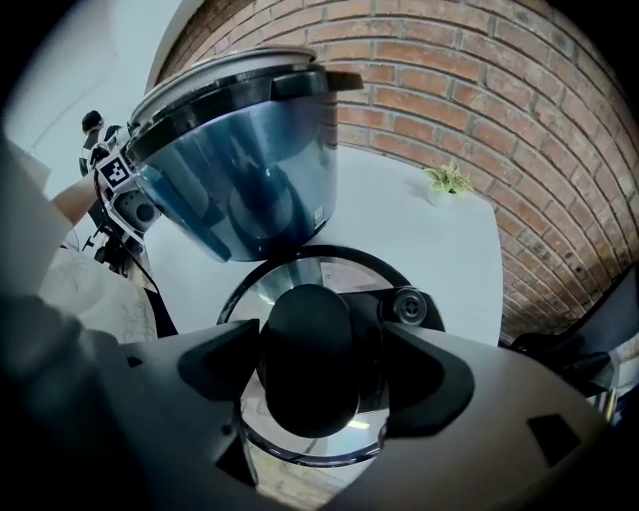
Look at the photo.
Operator: Tell me how far into the scene pixel 382,192 sits, measured from the camera.
Robot: 27.0 cm
Operator: If you measured from the camera, would pixel 388,259 or pixel 404,329 be closer?
Robot: Pixel 404,329
Operator: Quick sanity check: pixel 387,192 more than 10 cm out from the camera? (yes/no)
Robot: Yes
